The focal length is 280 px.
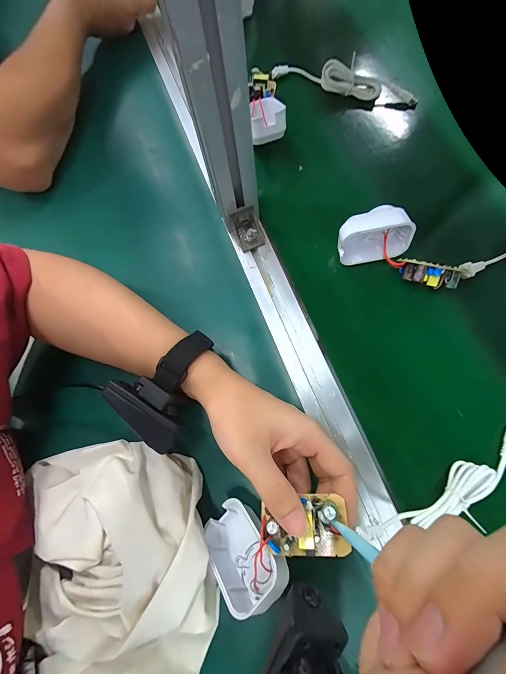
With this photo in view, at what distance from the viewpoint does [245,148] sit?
0.800 feet

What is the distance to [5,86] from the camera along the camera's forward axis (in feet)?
1.016

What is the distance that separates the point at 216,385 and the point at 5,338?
0.172 meters

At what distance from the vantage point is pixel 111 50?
44.7 cm

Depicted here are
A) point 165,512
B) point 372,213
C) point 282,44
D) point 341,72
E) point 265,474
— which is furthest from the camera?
point 282,44

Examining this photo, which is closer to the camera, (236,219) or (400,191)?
(236,219)

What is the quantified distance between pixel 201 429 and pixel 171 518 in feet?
0.253

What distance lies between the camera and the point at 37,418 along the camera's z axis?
0.298 meters

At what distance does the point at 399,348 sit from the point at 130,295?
299 mm

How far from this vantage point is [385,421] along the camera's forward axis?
12.83 inches

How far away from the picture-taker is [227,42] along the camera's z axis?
0.555 ft

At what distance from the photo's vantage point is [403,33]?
549mm

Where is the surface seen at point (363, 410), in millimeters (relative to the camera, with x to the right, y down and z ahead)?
(131, 88, 334)

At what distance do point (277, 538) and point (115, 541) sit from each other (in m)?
0.123

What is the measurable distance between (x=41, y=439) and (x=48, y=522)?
9.3 centimetres

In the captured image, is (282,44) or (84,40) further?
(282,44)

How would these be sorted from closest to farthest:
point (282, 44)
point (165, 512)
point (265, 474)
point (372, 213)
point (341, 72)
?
point (265, 474), point (165, 512), point (372, 213), point (341, 72), point (282, 44)

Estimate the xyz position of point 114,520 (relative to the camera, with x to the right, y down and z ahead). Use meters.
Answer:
(-0.108, 0.143, 0.219)

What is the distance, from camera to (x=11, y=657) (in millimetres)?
175

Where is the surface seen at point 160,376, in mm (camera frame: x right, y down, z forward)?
(-77, 33, 234)

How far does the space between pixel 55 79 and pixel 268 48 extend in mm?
378

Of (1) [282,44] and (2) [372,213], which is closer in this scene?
(2) [372,213]

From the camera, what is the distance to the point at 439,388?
31.3cm
